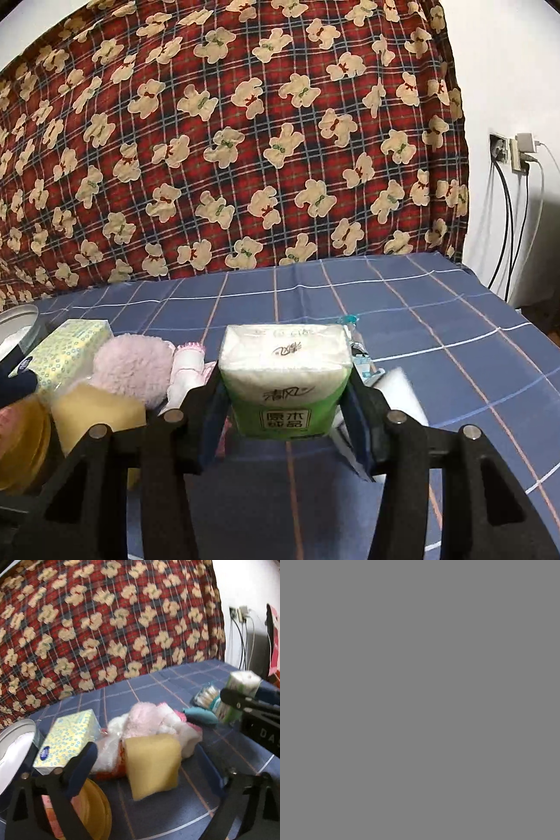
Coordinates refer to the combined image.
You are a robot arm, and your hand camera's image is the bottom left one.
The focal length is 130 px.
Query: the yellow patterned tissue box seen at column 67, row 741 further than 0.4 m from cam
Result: no
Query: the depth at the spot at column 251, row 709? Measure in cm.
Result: 6.9
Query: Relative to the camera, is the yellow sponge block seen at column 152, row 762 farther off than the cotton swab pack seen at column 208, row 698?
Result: no
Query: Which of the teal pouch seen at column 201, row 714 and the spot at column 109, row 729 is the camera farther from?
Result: teal pouch seen at column 201, row 714
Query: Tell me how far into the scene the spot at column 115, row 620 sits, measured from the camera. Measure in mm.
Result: 386
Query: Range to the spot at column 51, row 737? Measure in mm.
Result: 184
